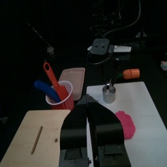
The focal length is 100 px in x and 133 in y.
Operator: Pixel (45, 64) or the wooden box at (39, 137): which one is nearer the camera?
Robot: Going with the wooden box at (39, 137).
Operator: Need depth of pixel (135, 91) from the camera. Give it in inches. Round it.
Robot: About 18 in from the camera.
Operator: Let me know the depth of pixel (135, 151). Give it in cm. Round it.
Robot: That's 31 cm.
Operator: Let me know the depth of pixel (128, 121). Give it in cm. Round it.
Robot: Close to 37 cm.
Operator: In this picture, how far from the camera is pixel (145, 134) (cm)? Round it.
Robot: That's 33 cm.
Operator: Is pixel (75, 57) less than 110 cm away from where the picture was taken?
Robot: Yes.
